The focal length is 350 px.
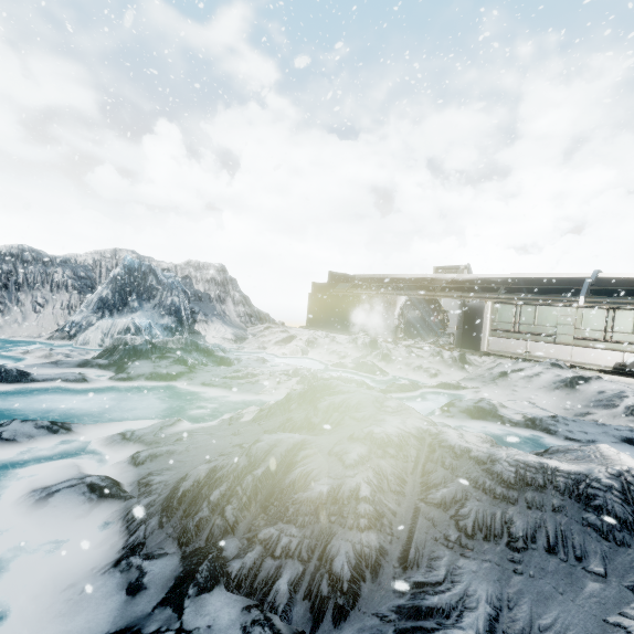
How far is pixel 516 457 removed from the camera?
12.5 ft

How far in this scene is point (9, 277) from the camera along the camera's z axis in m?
20.9

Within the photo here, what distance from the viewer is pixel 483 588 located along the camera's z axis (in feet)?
9.00

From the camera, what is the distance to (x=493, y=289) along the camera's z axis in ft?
78.0

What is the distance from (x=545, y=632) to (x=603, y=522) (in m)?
1.18

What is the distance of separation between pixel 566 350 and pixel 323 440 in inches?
633

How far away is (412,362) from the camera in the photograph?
16.8 metres

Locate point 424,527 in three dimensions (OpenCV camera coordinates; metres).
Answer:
(1.04, 2.04, 3.38)

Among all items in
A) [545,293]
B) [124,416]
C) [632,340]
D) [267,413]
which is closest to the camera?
[267,413]

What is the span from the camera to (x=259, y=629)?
2632 millimetres

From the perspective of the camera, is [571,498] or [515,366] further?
[515,366]

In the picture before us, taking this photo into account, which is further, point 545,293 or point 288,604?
point 545,293

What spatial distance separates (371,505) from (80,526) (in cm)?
372

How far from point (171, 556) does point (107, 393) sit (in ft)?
27.4

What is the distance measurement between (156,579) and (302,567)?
145cm

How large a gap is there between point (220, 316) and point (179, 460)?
20.9 meters

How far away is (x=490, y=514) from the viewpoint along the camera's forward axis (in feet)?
10.9

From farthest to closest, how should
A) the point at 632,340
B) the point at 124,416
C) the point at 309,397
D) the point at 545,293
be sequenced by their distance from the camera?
the point at 545,293
the point at 632,340
the point at 124,416
the point at 309,397

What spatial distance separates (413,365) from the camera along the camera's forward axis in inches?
654

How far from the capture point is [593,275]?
1743cm

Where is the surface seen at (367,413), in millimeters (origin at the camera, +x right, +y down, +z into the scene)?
(744, 1448, 5216)

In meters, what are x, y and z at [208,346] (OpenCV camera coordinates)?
(-4.70, 1.30, 15.26)

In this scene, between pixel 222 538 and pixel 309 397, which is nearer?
pixel 222 538
